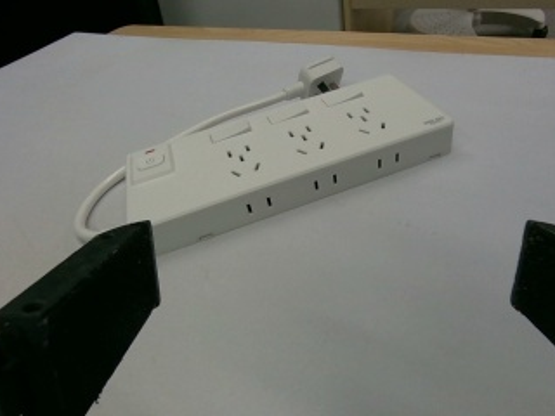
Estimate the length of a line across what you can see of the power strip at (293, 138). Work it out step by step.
Actual size ≈ 25.5 cm
Opposite edges: (74, 217), (419, 94)
Apparent size = √((419 - 74)² + (217 - 94)²) = 366 px
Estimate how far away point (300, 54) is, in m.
0.416
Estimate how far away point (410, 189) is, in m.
0.237
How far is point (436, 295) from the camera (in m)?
0.182
